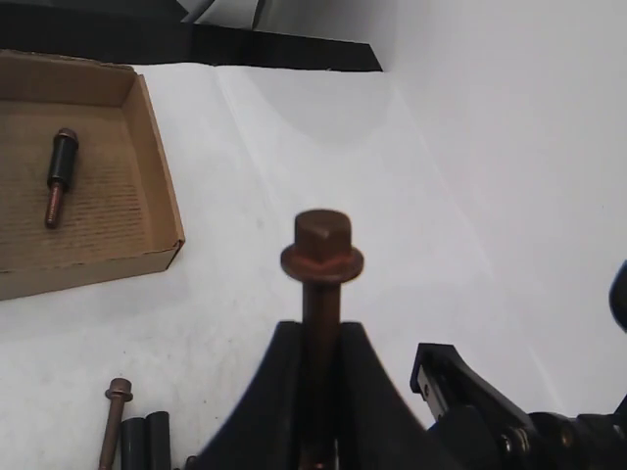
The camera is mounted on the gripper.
the point at (110, 132) range from camera:
38.6 cm
the point at (481, 113)/the point at (226, 289) closer to camera:
the point at (226, 289)
Euclidean distance the point at (18, 159) to the point at (481, 113):
44.4 cm
the point at (192, 222) observed depth:
39.1 cm
distance the point at (265, 104) to the point at (192, 222):
16.0 cm
nearest pick (the point at (265, 104), the point at (18, 159)):
the point at (18, 159)
the point at (533, 104) depth:
49.5 cm
